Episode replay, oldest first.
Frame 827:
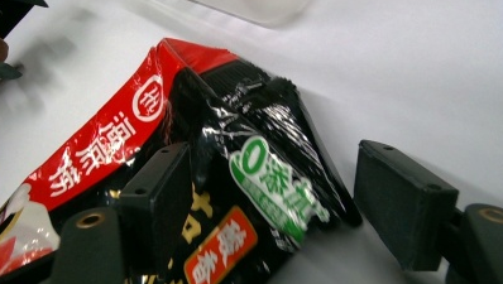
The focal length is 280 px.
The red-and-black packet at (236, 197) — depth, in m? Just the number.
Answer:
0.105
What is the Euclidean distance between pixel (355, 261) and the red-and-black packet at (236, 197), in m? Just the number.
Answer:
0.050
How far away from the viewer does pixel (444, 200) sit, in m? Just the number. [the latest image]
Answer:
0.063
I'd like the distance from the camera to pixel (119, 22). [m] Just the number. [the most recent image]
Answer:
0.278
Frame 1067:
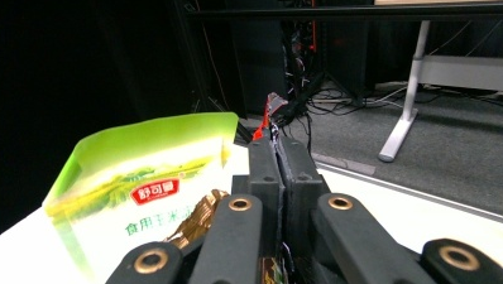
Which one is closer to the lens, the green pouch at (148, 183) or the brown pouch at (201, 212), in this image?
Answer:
brown pouch
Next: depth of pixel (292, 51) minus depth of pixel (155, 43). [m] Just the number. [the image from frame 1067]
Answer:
0.373
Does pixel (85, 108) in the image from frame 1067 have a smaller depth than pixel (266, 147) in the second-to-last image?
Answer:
No.
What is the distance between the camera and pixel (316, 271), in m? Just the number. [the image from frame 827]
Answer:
0.106
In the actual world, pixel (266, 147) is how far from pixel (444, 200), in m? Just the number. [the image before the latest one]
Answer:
0.050
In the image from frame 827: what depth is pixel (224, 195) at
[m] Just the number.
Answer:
0.102
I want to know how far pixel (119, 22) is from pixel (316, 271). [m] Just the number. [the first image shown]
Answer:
0.292
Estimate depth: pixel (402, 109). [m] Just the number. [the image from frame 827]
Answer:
0.114
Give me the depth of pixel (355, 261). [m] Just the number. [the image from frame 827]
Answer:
0.102
